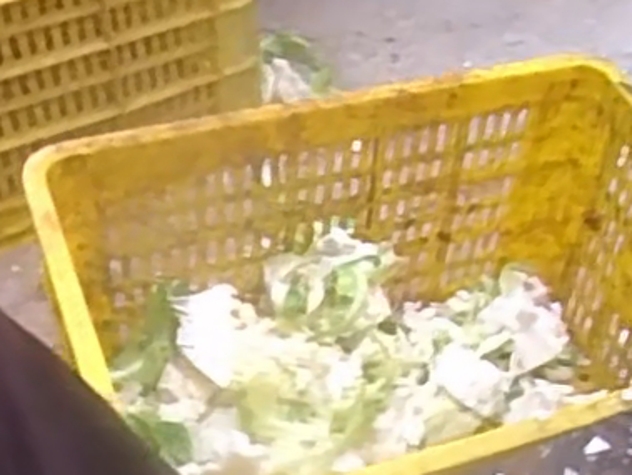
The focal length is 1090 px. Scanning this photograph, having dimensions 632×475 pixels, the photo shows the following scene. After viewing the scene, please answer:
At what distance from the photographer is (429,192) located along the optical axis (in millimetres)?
1013

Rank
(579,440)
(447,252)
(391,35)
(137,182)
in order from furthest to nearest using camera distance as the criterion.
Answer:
(391,35), (447,252), (137,182), (579,440)

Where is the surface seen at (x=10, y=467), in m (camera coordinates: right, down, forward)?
(-0.125, 0.095, 0.454)

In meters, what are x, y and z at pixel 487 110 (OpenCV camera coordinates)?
(0.153, -0.113, 0.975)

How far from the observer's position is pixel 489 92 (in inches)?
37.91

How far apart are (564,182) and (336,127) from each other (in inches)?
11.46

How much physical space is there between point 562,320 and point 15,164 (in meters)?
0.58

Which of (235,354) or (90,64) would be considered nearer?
(235,354)

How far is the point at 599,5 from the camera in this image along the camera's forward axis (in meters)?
1.61

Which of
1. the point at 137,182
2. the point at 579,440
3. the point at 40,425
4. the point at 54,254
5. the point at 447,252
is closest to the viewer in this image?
the point at 40,425

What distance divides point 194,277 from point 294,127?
0.16 meters

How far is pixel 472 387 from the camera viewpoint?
100.5cm

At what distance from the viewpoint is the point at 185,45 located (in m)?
1.17

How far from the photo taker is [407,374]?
3.360 feet

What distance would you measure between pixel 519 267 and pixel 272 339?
32.7 cm

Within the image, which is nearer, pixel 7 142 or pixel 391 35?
pixel 7 142

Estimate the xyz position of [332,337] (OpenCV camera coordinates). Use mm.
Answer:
(15, 89, 970)

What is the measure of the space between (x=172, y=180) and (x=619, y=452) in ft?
1.40

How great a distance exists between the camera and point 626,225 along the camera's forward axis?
991 millimetres

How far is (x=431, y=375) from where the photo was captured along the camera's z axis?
102.2 cm

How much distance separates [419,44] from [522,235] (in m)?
0.52

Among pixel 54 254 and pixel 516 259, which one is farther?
pixel 516 259

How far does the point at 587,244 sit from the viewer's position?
1.07m
